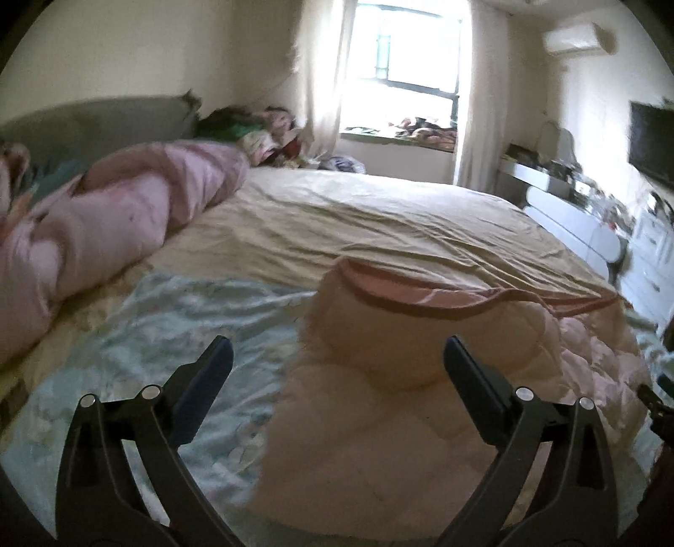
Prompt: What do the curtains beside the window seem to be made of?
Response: Light-coloured fabric

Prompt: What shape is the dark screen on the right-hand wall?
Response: It looks like a flat rectangle.

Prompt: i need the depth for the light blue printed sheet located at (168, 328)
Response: Approximately 366 mm.

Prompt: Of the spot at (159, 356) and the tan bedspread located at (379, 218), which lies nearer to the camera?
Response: The spot at (159, 356), it seems.

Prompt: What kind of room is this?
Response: A bedroom

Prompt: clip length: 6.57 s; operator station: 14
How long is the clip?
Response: The clip is 6.57 seconds long.

